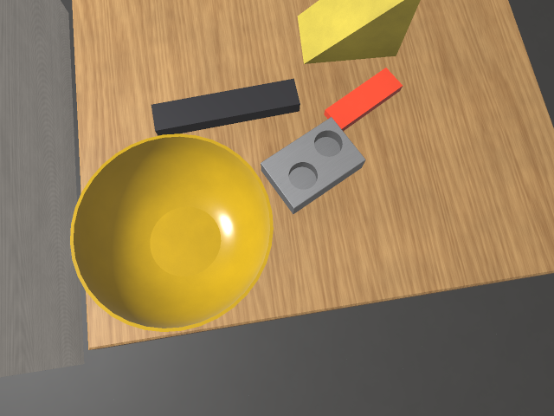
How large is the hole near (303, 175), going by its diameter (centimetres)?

3.0

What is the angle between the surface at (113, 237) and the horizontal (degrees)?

47

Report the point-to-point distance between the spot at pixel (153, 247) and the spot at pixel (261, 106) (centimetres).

19.1

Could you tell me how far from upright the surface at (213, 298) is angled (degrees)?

42

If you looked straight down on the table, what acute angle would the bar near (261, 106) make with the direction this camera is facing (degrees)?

77

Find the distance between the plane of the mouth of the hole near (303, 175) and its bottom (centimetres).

1.5

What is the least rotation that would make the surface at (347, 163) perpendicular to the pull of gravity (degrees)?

0

